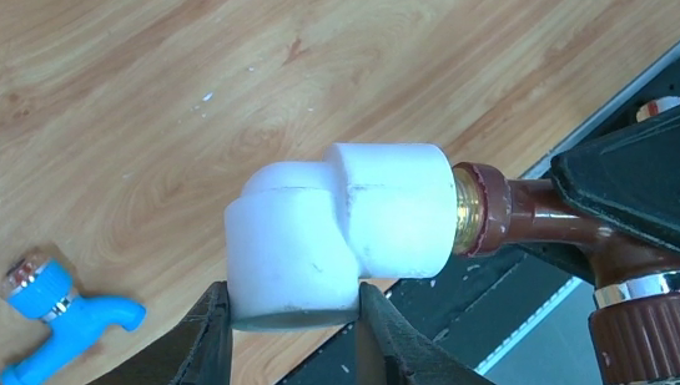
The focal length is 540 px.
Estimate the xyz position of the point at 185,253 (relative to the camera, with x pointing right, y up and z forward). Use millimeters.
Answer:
(-113, -44, 384)

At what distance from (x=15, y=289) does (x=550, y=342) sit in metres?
0.468

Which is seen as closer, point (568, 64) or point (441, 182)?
point (441, 182)

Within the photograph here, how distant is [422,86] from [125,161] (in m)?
0.242

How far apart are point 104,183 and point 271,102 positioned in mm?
133

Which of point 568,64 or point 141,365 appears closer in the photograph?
point 141,365

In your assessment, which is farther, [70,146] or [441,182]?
[70,146]

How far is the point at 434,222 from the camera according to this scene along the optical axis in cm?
13.3

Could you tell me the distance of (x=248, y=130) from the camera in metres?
0.397

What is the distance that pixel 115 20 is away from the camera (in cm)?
35.5

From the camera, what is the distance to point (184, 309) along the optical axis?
38.6cm

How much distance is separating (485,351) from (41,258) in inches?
14.96

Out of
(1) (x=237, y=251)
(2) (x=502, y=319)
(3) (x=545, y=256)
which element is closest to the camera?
(1) (x=237, y=251)

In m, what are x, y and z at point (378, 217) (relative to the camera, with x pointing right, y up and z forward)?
(0.009, -0.006, 0.130)

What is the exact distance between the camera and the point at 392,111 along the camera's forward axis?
0.445 m

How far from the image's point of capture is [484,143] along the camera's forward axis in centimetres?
48.5

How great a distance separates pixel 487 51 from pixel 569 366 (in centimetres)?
32.1

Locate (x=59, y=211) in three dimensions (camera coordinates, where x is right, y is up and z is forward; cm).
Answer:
(-18.8, -1.2, 34.7)

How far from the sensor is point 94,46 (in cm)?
35.1

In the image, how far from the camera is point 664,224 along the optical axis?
14.9 cm

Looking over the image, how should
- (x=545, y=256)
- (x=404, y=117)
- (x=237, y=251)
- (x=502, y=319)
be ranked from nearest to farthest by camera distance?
(x=237, y=251) < (x=545, y=256) < (x=404, y=117) < (x=502, y=319)

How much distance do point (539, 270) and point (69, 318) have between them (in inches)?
15.94

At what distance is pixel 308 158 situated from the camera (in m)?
0.418
